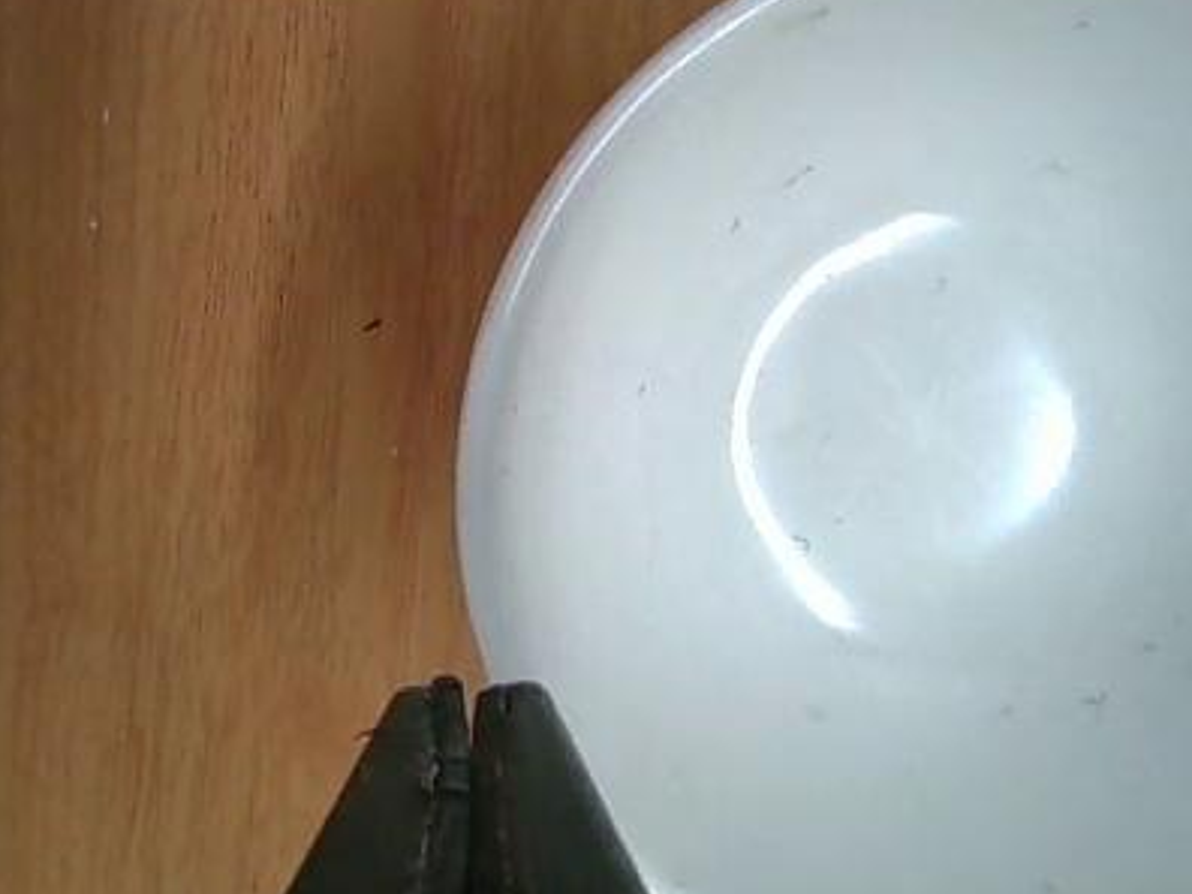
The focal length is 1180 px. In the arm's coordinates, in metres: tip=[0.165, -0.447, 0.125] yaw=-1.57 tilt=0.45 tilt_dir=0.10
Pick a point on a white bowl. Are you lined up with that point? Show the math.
White bowl: at (946, 462)
Spot straight below the gripper: (505, 521)
Offset right in the picture: about 0.063 m
Offset up in the picture: about 0.016 m
Picture right, in the arm's axes = (cos(yaw), sin(yaw)) = (cos(-1.57), sin(-1.57)) = (0.001, -1.000)
Picture up, in the arm's axes = (-sin(yaw), cos(yaw)) = (1.000, 0.001)
Move = offset right * picture right + offset up * picture up = 0.063 * (0.001, -1.000) + 0.016 * (1.000, 0.001) = (0.016, -0.063) m
New position = tip + move = (0.165, -0.447) + (0.016, -0.063) = (0.181, -0.510) m
Distance to move = sqrt(0.016^2 + (-0.063)^2) = 0.065 m
Lined up (within 0.02 m)? 0.065 >= 0.02, so no
